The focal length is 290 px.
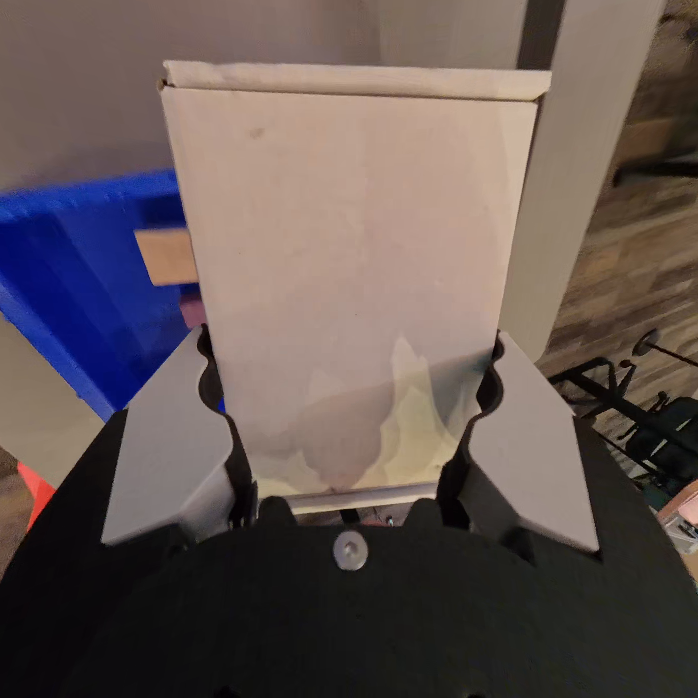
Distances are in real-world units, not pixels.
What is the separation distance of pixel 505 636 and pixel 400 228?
0.09m

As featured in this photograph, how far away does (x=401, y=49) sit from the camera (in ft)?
0.80

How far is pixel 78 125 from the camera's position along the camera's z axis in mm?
200

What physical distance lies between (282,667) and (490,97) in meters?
0.12

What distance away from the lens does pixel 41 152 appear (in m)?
0.20

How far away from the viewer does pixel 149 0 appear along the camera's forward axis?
0.606 ft

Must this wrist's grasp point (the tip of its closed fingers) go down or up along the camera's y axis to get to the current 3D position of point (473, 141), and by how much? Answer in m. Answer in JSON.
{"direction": "up", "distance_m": 0.042}

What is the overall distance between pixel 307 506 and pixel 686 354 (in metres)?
4.23

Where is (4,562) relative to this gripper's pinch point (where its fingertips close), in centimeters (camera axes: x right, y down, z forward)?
(-141.6, 89.3, 104.9)

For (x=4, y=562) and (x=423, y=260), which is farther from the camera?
(x=4, y=562)

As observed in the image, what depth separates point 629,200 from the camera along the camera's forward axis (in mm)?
1438

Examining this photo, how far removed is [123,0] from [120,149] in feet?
0.27

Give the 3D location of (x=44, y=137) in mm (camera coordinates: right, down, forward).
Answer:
(-205, -142, 197)

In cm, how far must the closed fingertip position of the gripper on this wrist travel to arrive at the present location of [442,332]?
5.9

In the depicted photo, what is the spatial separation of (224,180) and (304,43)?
0.774 ft

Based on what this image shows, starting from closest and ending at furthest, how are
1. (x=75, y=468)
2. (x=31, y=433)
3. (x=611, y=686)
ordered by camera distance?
(x=611, y=686)
(x=75, y=468)
(x=31, y=433)

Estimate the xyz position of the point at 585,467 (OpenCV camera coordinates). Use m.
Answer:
(0.055, 0.027, 0.068)

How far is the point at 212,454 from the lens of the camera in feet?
0.23

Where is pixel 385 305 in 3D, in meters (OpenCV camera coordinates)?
(0.012, -0.015, 0.098)

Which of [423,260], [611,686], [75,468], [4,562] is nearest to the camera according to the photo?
[611,686]

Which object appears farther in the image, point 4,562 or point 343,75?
point 4,562

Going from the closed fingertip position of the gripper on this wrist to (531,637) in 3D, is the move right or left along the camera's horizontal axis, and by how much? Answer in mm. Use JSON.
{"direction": "right", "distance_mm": 25}

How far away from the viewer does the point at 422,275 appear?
9.5 centimetres

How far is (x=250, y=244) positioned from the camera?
8.5 cm

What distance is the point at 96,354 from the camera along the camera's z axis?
0.832 feet

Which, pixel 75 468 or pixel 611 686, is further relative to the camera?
pixel 75 468

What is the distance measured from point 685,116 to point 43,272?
2.25 metres
